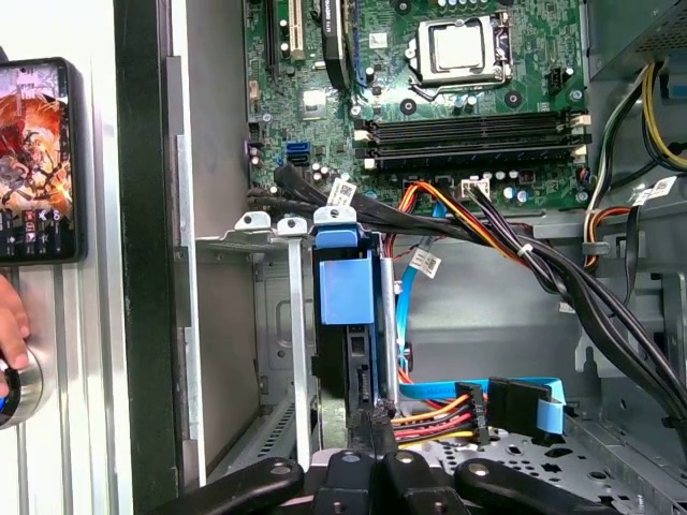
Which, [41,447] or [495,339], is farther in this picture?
[41,447]

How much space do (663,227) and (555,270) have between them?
57 millimetres

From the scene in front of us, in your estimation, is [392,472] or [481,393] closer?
[392,472]

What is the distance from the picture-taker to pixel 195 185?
0.23 metres

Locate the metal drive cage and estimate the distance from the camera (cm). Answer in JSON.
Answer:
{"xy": [263, 323], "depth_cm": 33.1}

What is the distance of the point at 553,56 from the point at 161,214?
29.2 centimetres

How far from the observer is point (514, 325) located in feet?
1.05

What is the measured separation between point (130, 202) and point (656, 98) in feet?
1.16

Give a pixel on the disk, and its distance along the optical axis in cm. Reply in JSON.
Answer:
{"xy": [346, 323], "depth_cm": 17.3}

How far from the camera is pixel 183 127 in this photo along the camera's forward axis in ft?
0.55

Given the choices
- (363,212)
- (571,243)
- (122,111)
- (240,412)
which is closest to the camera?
(122,111)

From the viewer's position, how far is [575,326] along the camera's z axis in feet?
1.04

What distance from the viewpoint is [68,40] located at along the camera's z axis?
1.158ft

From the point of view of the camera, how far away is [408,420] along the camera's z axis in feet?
0.56

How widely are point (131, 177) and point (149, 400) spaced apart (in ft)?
0.28

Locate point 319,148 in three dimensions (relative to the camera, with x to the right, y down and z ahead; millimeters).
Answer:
(-18, -84, 314)

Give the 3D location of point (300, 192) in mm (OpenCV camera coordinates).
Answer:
(-27, -43, 261)

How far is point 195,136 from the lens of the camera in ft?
0.76

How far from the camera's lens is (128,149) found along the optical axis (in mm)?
163
